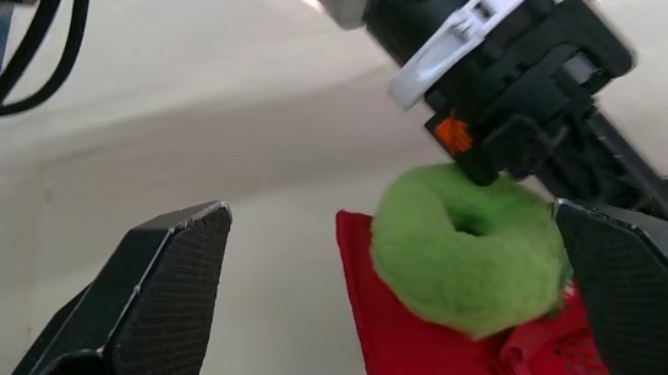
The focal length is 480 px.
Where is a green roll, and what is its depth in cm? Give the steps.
Pixel: (467, 257)
Opposite edges: (374, 214), (564, 286)
Apparent size = sqrt((564 - 374)**2 + (286 - 214)**2) = 203 px
Physical size ~ 5.3 cm
Distance from the camera = focal length * physical size / apparent size = 480 * 5.3 / 203 = 12.5 cm
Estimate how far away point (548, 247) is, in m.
0.12
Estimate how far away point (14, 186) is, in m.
0.22
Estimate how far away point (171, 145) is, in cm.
22.6
